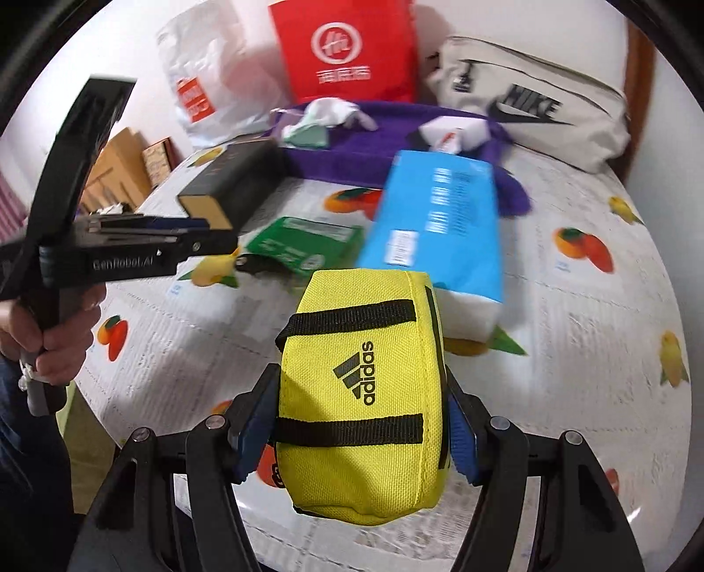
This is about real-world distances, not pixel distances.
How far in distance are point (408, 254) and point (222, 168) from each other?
238 millimetres

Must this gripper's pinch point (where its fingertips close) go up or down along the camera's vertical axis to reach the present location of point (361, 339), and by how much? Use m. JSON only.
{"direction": "up", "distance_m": 0.020}

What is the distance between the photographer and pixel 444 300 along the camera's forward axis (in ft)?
0.483

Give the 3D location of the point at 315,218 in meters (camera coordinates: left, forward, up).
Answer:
(0.044, 0.270, 0.084)

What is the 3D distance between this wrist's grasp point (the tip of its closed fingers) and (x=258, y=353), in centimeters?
10.0

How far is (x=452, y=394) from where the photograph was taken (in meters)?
0.089

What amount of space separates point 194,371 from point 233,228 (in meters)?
0.157

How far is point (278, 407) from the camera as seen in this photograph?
101 mm

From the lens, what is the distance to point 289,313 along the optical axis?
20.9 centimetres

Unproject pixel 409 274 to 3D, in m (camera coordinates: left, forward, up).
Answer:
(-0.023, 0.117, 0.011)

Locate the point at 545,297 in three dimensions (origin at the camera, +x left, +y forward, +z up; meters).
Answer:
(-0.155, 0.185, 0.001)

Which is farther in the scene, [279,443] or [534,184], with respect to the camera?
[534,184]

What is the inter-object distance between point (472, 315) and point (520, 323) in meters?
0.061

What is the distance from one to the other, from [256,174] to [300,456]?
11.30 inches

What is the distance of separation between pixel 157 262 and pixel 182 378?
0.128 meters

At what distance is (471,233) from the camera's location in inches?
6.05

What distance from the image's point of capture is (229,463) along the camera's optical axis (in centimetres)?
6.1

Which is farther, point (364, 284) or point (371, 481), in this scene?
point (364, 284)

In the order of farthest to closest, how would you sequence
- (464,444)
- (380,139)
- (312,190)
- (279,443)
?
(380,139), (312,190), (279,443), (464,444)

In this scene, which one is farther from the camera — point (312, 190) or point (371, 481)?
point (312, 190)

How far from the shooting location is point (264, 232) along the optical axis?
0.259 metres

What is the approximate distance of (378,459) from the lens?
8.1 cm

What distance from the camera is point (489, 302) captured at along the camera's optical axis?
0.136 metres

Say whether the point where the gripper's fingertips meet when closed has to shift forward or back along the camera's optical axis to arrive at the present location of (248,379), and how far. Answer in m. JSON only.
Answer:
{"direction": "forward", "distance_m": 0.053}

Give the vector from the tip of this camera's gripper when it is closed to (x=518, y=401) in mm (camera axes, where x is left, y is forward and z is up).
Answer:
(-105, 19, -31)

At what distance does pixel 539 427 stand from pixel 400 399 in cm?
12.4

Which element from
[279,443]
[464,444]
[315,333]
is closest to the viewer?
[464,444]
